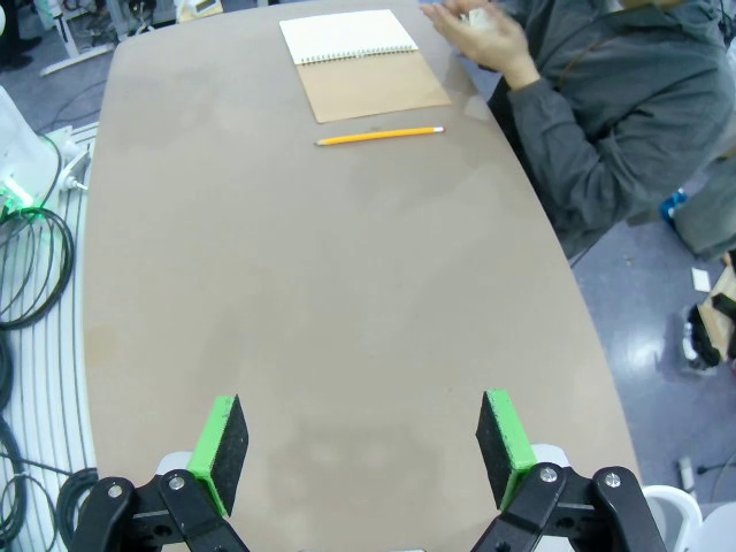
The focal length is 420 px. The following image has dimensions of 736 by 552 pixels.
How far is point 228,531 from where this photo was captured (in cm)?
7.7

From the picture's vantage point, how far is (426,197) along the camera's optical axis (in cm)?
50.8

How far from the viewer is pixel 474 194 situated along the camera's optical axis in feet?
1.700

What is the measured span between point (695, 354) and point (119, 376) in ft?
6.130

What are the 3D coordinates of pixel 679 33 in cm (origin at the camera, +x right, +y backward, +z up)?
(38.4, -33.8, 31.4)

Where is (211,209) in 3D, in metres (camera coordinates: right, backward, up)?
(-0.188, -0.472, 0.094)

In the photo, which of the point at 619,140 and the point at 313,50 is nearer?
the point at 619,140

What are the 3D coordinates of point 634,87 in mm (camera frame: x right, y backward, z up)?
(336, -408, 253)

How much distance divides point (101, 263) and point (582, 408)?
592 millimetres

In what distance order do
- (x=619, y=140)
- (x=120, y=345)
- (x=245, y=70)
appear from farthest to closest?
(x=245, y=70)
(x=619, y=140)
(x=120, y=345)

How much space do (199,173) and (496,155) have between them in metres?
0.401

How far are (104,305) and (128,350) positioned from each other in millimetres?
66

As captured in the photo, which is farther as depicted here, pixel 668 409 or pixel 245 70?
pixel 668 409

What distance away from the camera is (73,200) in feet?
2.048

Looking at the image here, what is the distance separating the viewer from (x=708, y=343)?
130.5 cm

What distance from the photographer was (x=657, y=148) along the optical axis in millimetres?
411

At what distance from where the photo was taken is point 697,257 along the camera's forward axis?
5.436ft

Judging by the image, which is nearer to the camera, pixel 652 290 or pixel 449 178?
pixel 449 178

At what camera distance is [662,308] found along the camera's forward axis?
151.6 centimetres

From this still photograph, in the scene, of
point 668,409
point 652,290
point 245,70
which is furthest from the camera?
point 652,290

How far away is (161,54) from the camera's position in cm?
58.2

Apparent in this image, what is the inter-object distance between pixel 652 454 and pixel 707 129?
1437 mm

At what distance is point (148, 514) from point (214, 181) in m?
0.470
